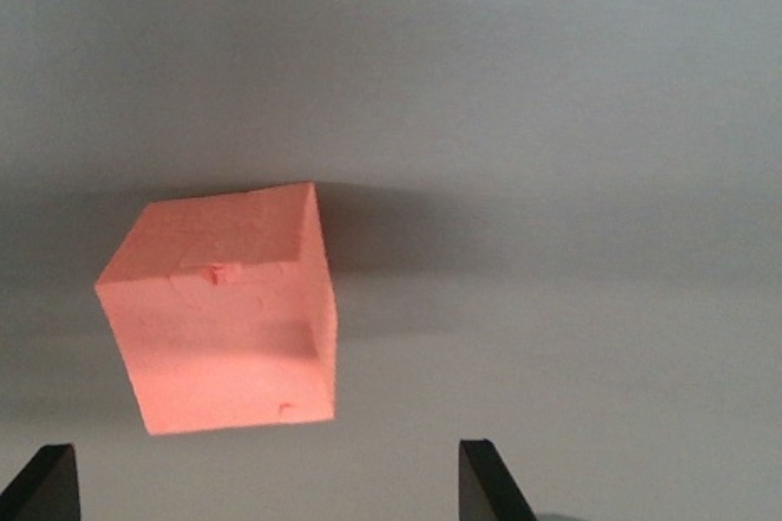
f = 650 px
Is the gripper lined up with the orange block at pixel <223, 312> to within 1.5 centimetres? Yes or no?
No.
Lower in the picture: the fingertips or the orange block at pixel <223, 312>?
The fingertips.
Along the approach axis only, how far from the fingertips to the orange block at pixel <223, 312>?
3.9 centimetres.
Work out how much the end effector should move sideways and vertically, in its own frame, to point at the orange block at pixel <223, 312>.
1.6 centimetres to the left, 2.6 centimetres up.
